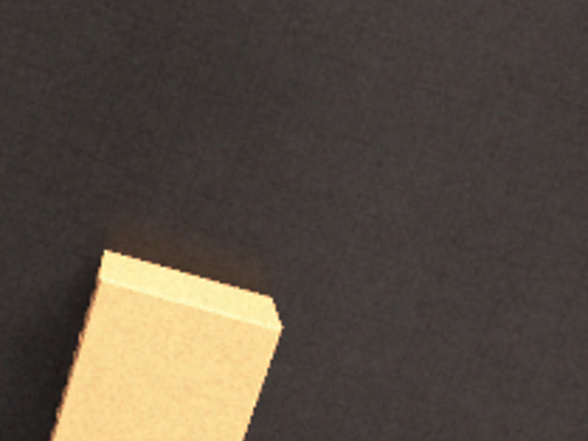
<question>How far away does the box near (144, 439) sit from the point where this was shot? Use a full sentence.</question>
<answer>The distance between the lens and the box near (144, 439) is 21.3 centimetres.</answer>
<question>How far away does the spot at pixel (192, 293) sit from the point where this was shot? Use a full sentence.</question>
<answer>The distance between the lens and the spot at pixel (192, 293) is 21.2 centimetres.</answer>
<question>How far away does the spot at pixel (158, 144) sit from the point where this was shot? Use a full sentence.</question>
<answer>The distance between the lens and the spot at pixel (158, 144) is 21.6 centimetres.</answer>
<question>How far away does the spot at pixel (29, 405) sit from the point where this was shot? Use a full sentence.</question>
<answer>The distance between the lens and the spot at pixel (29, 405) is 22.9 centimetres.</answer>
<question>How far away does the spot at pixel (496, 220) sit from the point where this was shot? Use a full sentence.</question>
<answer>The distance between the lens and the spot at pixel (496, 220) is 23.5 centimetres.</answer>
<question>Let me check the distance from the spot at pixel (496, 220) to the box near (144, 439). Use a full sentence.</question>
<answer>The box near (144, 439) lies at a distance from the spot at pixel (496, 220) of about 10.9 centimetres.</answer>
